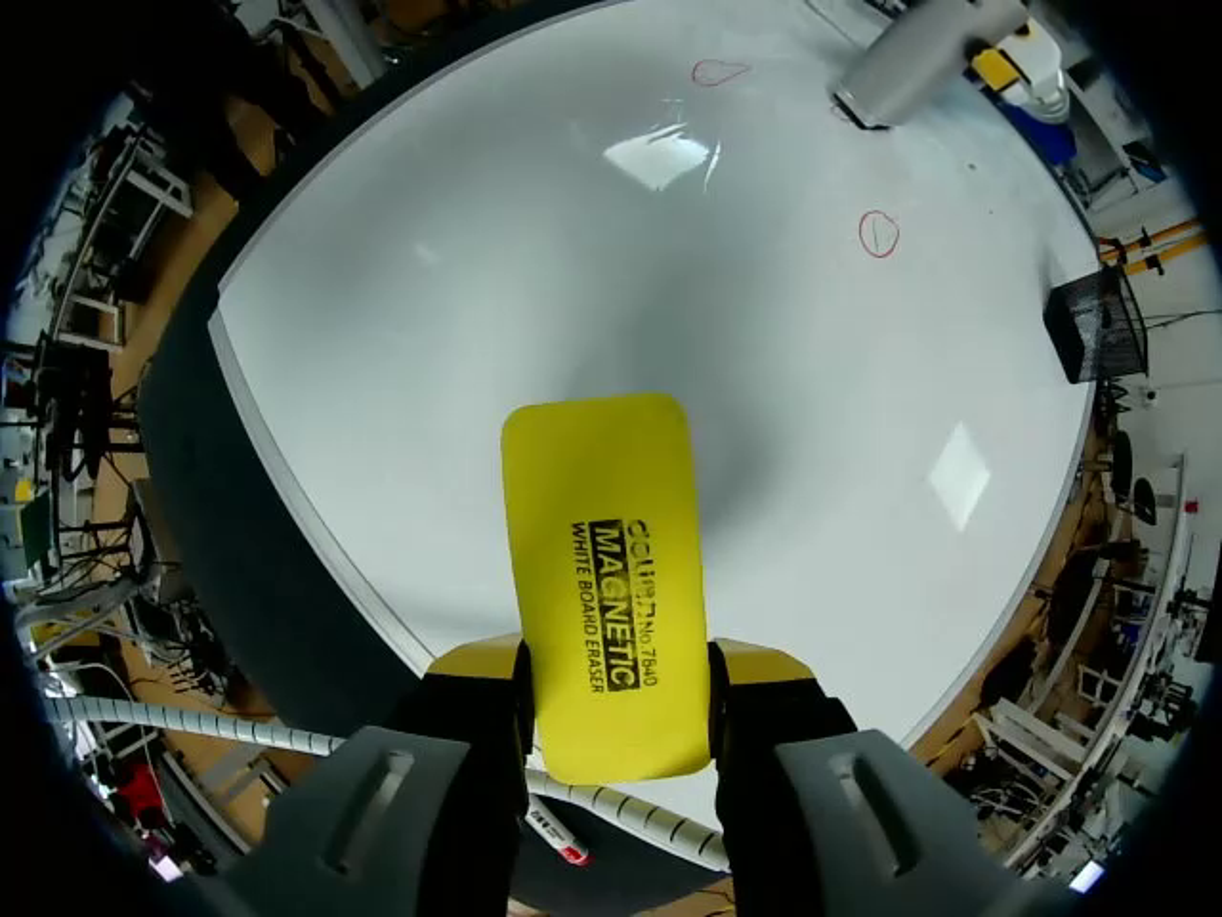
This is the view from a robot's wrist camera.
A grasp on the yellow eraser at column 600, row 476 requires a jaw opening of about 1.9 inches.
